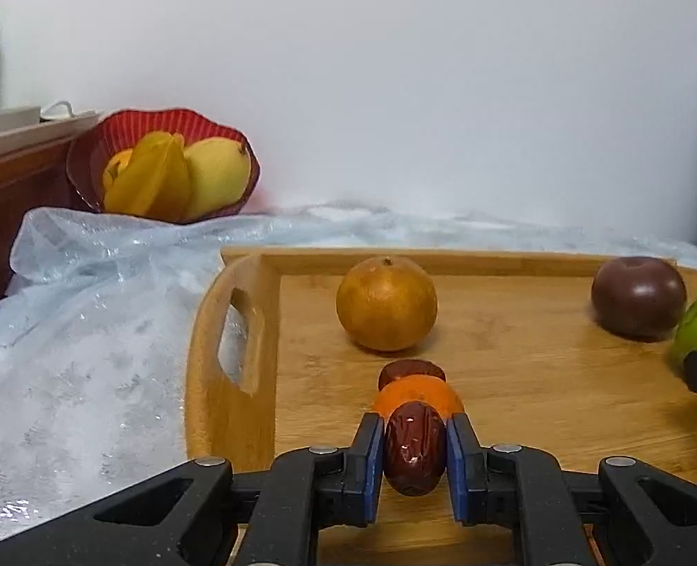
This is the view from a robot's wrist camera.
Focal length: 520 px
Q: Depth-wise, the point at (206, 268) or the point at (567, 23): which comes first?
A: the point at (206, 268)
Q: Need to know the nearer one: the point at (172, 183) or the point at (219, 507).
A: the point at (219, 507)
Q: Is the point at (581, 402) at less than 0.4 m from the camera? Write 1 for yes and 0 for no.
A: 1
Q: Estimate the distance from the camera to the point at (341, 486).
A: 0.101 m
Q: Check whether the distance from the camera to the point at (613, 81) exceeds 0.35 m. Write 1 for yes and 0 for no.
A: 1
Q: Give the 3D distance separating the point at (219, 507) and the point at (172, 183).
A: 0.424 m
